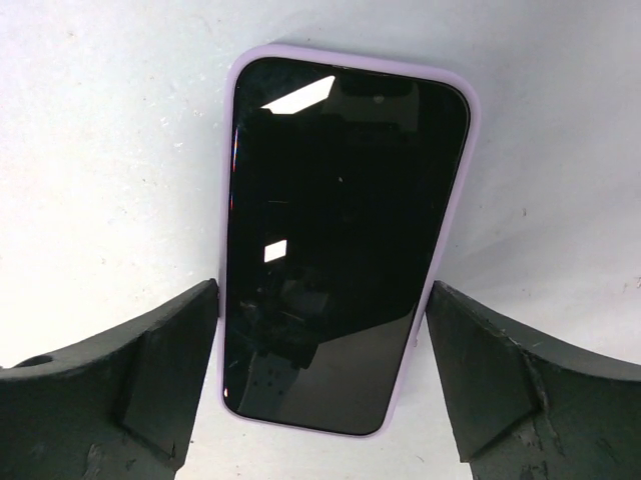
How far apart are the point at 317,148 and the lilac case @ 444,238 in real space, point to point?
2.1 in
distance from camera to the point at 585,462?
2.5 in
What distance separates the lilac case @ 444,238 from the camera?
5.2 in
distance the point at 64,365 and the point at 438,294
4.2 in
i need the depth for the point at 64,365
2.8 in
